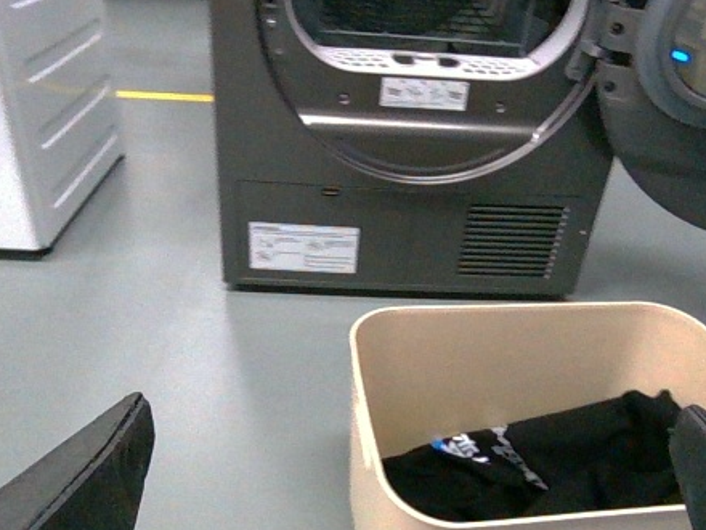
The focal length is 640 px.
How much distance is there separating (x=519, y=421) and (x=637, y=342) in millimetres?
151

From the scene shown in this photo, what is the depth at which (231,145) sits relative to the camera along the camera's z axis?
3.151 feet

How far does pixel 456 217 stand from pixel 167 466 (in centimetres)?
56.0

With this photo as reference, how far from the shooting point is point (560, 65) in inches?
35.90

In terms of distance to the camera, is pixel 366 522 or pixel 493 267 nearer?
pixel 366 522

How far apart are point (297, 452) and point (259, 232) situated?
38.1 centimetres

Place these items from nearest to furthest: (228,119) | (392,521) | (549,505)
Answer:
1. (392,521)
2. (549,505)
3. (228,119)

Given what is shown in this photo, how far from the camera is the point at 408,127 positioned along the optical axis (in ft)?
3.101

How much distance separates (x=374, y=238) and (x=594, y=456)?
49.2 cm

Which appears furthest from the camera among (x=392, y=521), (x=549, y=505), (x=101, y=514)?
(x=549, y=505)

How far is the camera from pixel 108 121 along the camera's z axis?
1.507 metres

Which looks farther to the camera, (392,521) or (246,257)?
(246,257)

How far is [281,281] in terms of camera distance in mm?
1103

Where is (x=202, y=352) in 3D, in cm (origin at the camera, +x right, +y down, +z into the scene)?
(-23.4, 13.7, 99.4)

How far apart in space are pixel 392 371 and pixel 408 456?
10.7 cm

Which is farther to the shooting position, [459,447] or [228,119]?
[228,119]

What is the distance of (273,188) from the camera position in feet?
3.241

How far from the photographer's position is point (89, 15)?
134.6 centimetres

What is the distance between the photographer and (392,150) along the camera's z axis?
959 millimetres

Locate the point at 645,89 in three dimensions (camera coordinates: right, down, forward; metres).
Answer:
(0.379, -0.227, 0.841)

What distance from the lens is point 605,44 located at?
0.856 metres

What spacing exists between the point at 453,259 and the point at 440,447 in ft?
1.400

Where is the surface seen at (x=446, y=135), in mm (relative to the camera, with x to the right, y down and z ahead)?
(137, -188, 950)
